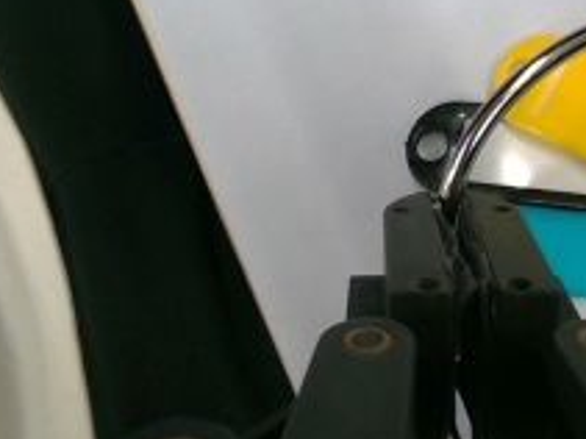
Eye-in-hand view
**Question:** i need the depth for the surface at [390, 162]
I need it in millimetres.
**Answer:** Close to 141 millimeters.

**Question:** i need the depth for the surface at [118, 93]
I need it in millimetres.
**Answer:** Close to 247 millimeters.

**Question:** i need the depth for the surface at [576, 295]
I need it in millimetres.
**Answer:** Close to 120 millimeters.

**Question:** i need the depth for the surface at [481, 76]
I need it in millimetres.
**Answer:** Close to 130 millimeters.

**Question:** i need the depth for the surface at [123, 129]
I need it in millimetres.
**Answer:** Close to 248 millimeters.

**Question:** i need the depth for the surface at [473, 65]
I need it in millimetres.
**Answer:** Close to 130 millimeters.

**Question:** Could you check if the surface at [18, 376] is closer to the camera than 200 millimeters? (Y/N)
**Answer:** N

